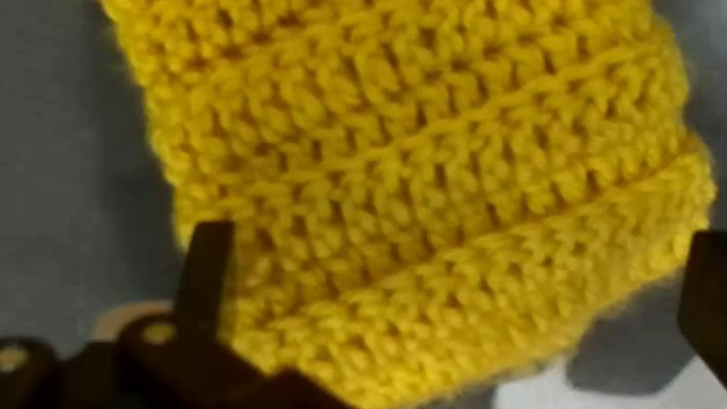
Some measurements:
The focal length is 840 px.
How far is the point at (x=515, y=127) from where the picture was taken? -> 16.3 centimeters
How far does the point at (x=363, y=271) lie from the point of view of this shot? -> 16.4 centimeters
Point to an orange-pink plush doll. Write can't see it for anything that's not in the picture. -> can't see it
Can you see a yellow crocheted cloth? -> yes
